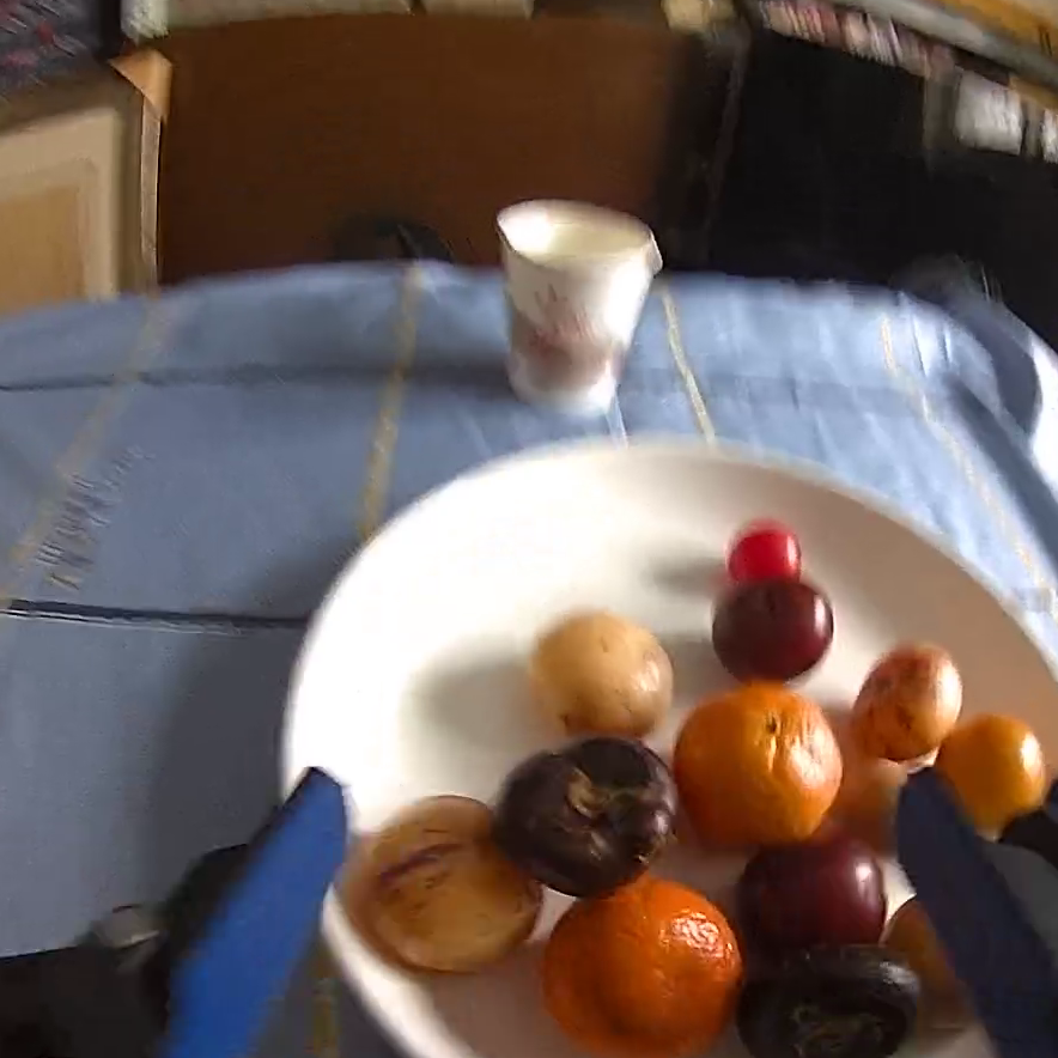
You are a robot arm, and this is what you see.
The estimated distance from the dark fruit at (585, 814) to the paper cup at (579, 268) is 23.6 cm.
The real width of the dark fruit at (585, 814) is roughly 3.5 cm.
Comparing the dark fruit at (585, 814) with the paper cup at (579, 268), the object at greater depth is the paper cup.
